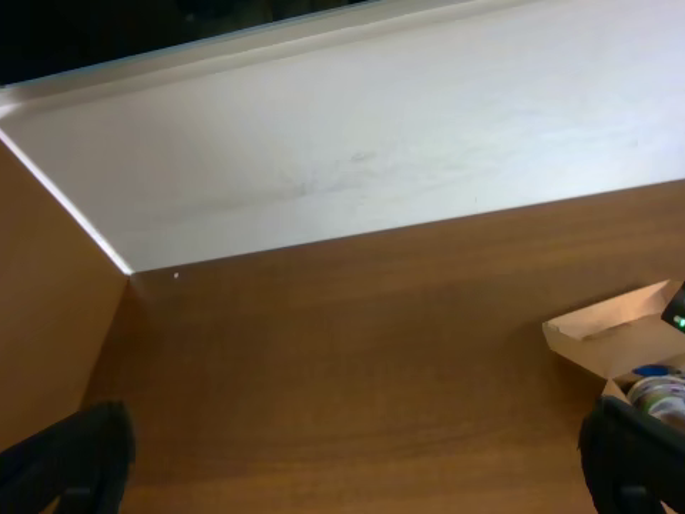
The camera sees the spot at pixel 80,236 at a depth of 846 millimetres.
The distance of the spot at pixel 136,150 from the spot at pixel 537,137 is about 647 millimetres.
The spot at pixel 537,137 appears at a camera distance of 740 millimetres.
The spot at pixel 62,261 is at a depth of 793 millimetres.
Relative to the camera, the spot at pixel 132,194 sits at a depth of 818 millimetres.
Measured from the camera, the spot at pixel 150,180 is 798 millimetres away.
